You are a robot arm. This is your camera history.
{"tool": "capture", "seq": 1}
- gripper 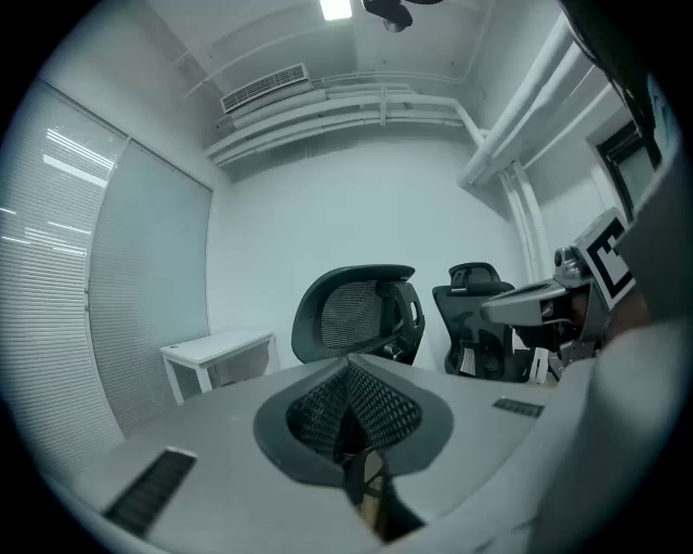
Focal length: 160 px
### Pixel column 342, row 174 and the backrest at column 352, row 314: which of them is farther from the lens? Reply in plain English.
Looks like pixel column 342, row 174.

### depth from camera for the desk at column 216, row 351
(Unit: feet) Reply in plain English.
Close to 2.7 feet.

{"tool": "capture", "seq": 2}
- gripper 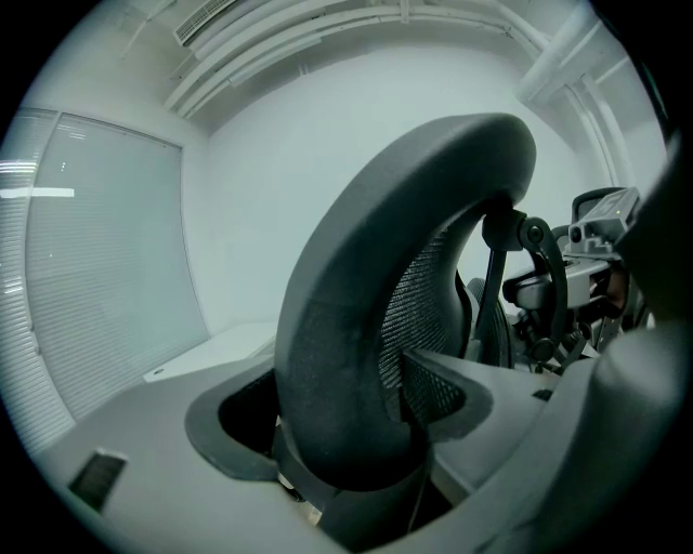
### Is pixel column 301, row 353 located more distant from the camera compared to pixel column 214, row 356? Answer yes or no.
No.

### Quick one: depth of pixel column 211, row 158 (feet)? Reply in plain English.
It's roughly 3.3 feet from the lens.

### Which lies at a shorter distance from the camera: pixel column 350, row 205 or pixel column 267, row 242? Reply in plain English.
Should be pixel column 350, row 205.

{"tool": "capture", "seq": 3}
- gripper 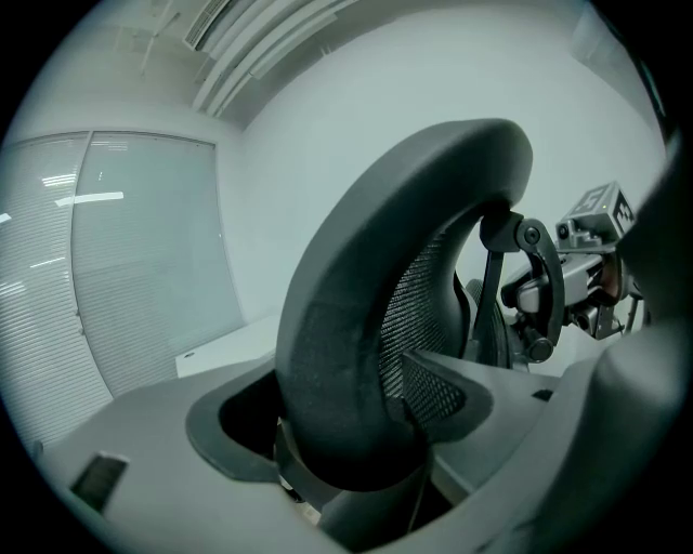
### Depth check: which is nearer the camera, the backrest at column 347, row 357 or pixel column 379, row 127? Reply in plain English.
Looks like the backrest at column 347, row 357.

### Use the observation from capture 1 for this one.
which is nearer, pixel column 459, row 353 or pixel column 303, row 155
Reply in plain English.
Pretty sure it's pixel column 459, row 353.

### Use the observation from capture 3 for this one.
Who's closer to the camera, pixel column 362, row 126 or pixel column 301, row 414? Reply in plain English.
Pixel column 301, row 414 is nearer.

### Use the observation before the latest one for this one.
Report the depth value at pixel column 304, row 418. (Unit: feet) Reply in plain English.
0.2 feet from the camera.

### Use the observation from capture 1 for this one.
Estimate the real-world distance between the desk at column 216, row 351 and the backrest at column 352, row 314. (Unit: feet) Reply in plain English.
The distance is about 3.6 feet.

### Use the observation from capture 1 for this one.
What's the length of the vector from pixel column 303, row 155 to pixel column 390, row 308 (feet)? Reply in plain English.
About 6.7 feet, straight-line.

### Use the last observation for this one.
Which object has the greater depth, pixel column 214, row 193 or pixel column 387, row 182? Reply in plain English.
Pixel column 214, row 193 is farther.

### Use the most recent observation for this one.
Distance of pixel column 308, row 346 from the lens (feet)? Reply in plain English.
I'd estimate 0.2 feet.

